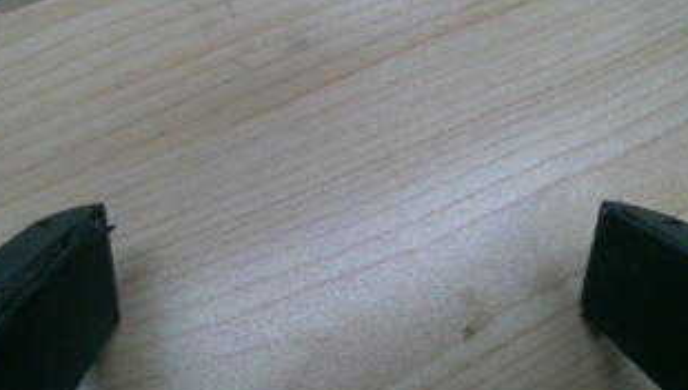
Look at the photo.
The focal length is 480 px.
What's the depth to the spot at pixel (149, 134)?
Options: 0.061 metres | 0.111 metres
0.111 metres
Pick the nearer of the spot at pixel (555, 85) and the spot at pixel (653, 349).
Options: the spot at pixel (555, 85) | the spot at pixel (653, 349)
the spot at pixel (653, 349)
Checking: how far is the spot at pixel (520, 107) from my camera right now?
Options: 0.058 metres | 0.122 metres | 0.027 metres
0.122 metres
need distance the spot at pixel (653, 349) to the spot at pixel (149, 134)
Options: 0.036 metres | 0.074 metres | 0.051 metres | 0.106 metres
0.106 metres
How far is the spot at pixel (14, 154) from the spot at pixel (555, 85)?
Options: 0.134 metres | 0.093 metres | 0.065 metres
0.134 metres
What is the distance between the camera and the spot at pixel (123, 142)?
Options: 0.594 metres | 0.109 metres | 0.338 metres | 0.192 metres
0.109 metres
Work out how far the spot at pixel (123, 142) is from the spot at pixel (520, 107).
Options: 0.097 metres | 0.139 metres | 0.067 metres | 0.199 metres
0.097 metres
